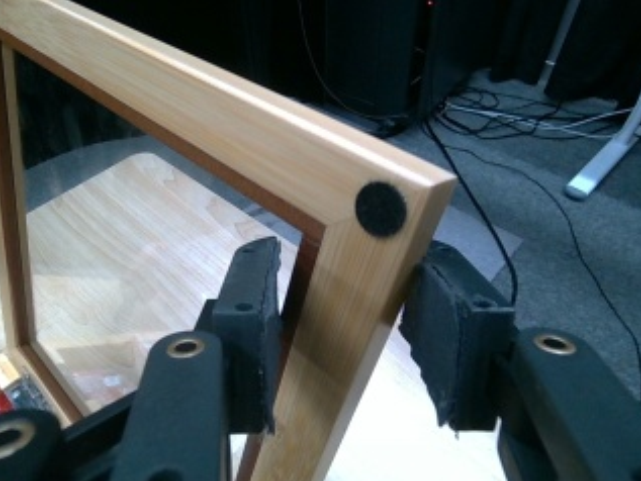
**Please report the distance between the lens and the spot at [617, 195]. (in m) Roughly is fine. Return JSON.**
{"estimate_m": 1.44}

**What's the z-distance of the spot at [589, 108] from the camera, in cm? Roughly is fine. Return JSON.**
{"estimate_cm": 175}

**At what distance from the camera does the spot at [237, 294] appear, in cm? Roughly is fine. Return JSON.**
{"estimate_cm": 8}

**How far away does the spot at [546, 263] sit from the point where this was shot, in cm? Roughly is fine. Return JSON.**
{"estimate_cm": 126}

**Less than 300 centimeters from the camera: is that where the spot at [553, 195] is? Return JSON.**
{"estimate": true}

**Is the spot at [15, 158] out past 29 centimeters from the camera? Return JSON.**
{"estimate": false}

